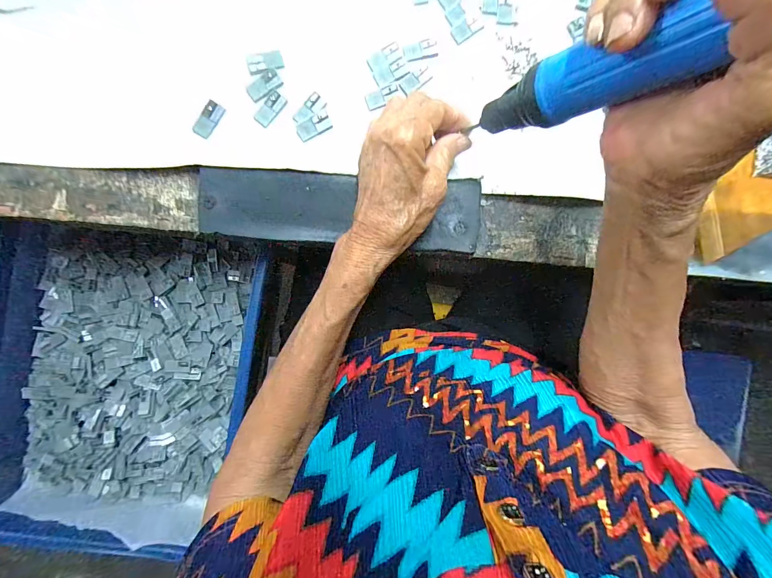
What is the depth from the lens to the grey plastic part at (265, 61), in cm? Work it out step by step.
Edges: (247, 66), (282, 58)
Physical size across the view ≈ 2.8 cm
Size in the image = √((282 - 247)² + (66 - 58)²) = 36 px
Focal length ≈ 350 px
Depth = focal length · physical size / size in the image = 350 · 2.8 / 36 = 27.2 cm
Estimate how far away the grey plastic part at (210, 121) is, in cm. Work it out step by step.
Edges: (218, 103), (199, 136)
Physical size across the view ≈ 2.9 cm
Size in the image = √((218 - 199)² + (136 - 103)²) = 38 px
Depth = focal length · physical size / size in the image = 350 · 2.9 / 38 = 26.7 cm
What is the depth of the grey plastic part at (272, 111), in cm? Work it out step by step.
Edges: (282, 94), (257, 122)
Physical size across the view ≈ 2.9 cm
Size in the image = √((282 - 257)² + (122 - 94)²) = 38 px
Depth = focal length · physical size / size in the image = 350 · 2.9 / 38 = 26.7 cm
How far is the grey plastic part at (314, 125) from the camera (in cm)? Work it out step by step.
Edges: (297, 134), (329, 117)
Physical size across the view ≈ 2.8 cm
Size in the image = √((329 - 297)² + (134 - 117)²) = 36 px
Depth = focal length · physical size / size in the image = 350 · 2.8 / 36 = 27.2 cm
